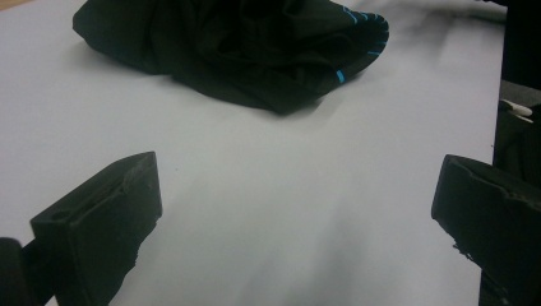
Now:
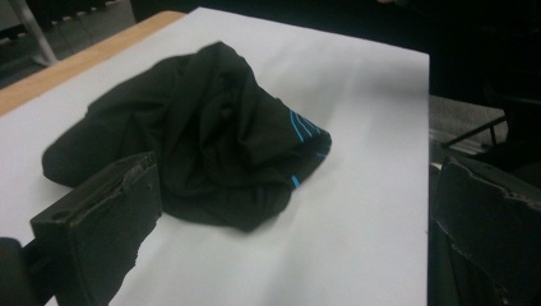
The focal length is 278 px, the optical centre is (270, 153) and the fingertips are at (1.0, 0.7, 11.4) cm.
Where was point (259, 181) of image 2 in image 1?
[301, 61]
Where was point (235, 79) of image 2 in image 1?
out of view
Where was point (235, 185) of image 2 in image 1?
[273, 64]
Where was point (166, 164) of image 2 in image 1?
[199, 29]
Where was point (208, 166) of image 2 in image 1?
[246, 38]
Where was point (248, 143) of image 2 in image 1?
[293, 16]
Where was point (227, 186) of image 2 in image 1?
[264, 65]
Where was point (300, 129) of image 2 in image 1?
[354, 13]
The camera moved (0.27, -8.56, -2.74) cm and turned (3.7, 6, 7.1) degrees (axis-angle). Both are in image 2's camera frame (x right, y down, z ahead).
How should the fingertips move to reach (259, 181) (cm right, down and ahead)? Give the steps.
Same point in image 1: (301, 61)
Lens distortion: small
With the camera's turn undone = (301, 61) rotated by (-3.7, -6, -7.1) degrees = (261, 80)
Disparity in y = 80 - 181 = -101 px
Pixels from centre = 80 - 153 = -73 px
Depth = (focal length × move down - pixels from centre × move ahead) / disparity = (278 × (-8.56) - (-73) × (-2.74)) / (-101) = (-2379.68 - 200.02) / (-101) = -2579.7 / (-101) = 25.5 cm
Right of the camera = (x - centre x) × depth / focal length = (259 - 270) × 25.5 / 278 = -1.0 cm
Down from the camera = (y - centre y) × depth / focal length = (181 - 153) × 25.5 / 278 = 2.6 cm
Offset = (right, down, depth) - fingertips = (-1.0, 2.6, 25.5) - (1.0, 0.7, 11.4) = (-2.0, 1.9, 14.1) cm
Would the fingertips close on that exact spot? no
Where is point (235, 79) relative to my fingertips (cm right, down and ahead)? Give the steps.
Same point in image 1: out of view, so can't triangulate
Depth by eye ≈ 27.8 cm
Right of the camera = (x - centre x) × depth / focal length = (235 - 270) × 27.8 / 278 = -3.5 cm
Down from the camera = (y - centre y) × depth / focal length = (79 - 153) × 27.8 / 278 = -7.4 cm
Offset = (right, down, depth) - fingertips = (-3.5, -7.4, 27.8) - (1.0, 0.7, 11.4) = (-4.5, -8.1, 16.4) cm
Would the fingertips close on that exact spot? no
